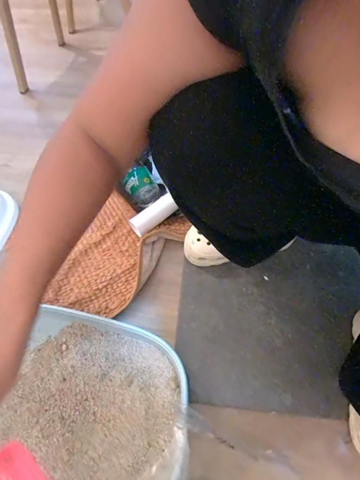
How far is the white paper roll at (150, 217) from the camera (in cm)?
60.3
